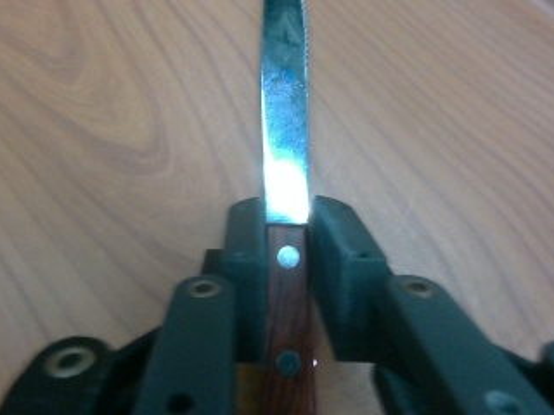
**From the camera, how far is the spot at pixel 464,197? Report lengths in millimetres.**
It's 118 millimeters away.

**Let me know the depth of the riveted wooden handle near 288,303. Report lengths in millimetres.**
Its depth is about 89 millimeters.

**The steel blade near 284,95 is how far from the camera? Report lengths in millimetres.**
Depth: 104 millimeters.

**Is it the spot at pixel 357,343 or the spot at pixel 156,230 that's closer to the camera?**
Looks like the spot at pixel 357,343.

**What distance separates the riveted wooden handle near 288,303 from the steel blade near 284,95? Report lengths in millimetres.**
My estimate is 55 millimeters.

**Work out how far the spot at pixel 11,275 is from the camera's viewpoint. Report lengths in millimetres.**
Looks like 111 millimeters.

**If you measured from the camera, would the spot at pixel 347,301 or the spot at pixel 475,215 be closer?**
That's the spot at pixel 347,301.

